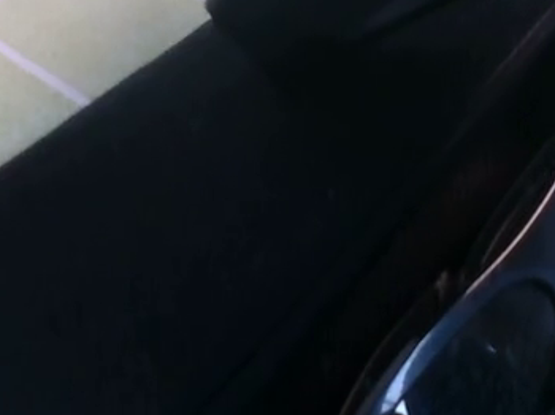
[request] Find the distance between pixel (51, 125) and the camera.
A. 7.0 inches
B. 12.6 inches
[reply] A.
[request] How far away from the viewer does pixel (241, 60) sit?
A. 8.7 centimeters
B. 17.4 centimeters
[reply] B.
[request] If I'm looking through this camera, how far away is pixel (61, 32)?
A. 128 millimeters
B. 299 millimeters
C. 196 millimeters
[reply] C.
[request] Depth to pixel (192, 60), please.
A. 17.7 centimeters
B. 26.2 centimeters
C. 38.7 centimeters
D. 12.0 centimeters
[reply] A.
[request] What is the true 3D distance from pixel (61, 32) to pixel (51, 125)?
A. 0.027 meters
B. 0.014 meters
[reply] A.
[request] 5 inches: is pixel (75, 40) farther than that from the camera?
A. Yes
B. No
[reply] A.
